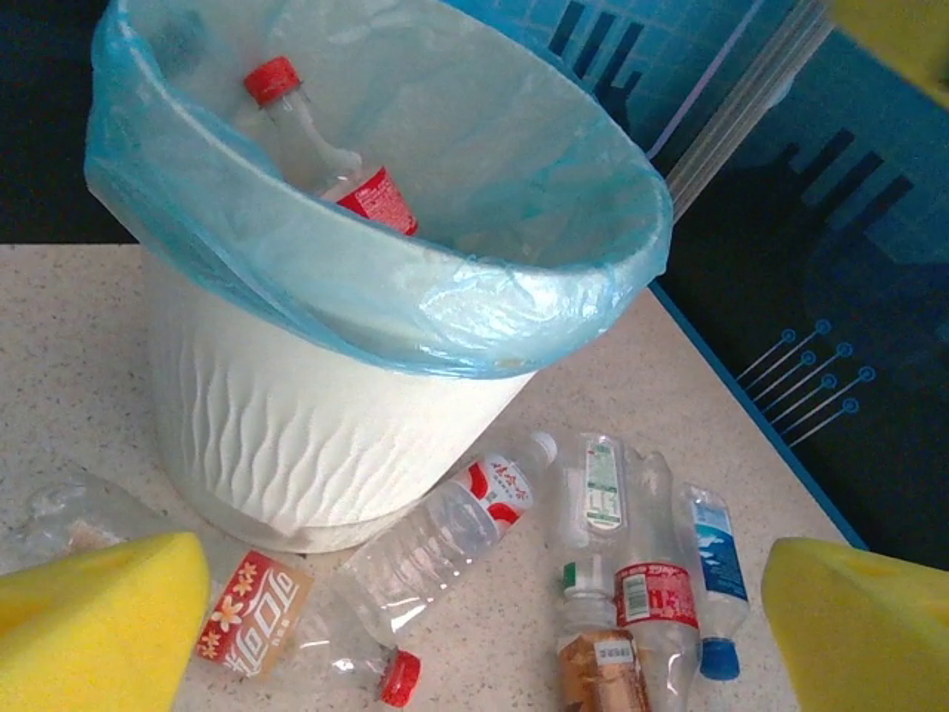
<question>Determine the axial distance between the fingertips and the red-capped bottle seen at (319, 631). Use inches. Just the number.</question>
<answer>6.3</answer>
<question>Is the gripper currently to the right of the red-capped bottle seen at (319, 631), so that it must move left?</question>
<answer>Yes</answer>
